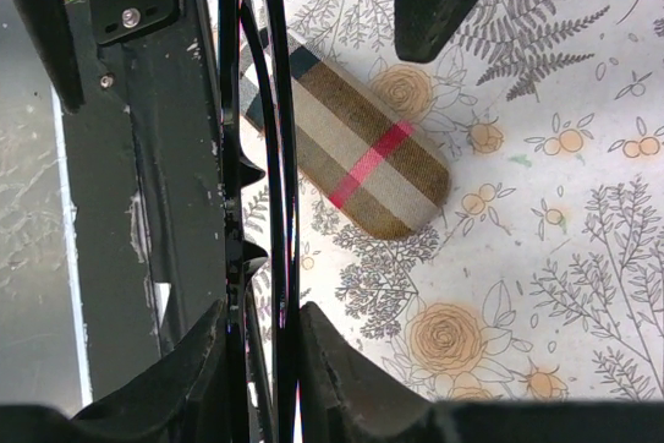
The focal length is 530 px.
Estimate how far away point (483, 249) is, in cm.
29.5
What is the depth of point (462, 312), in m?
0.29
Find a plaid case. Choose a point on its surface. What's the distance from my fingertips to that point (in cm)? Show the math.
Where the fingertips would meet: at (267, 307), depth ≈ 14.9 cm
Plaid case: at (371, 163), depth ≈ 28.4 cm
Forward = object depth - fingertip depth = 28.4 - 14.9 = 13.5 cm
Right of the fingertips ≈ 5.5 cm
Down from the fingertips ≈ -6.1 cm
Distance = √(forward² + right² + down²) = √(13.5² + 5.5² + (-6.1)²) = 15.8 cm
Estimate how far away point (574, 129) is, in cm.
28.7
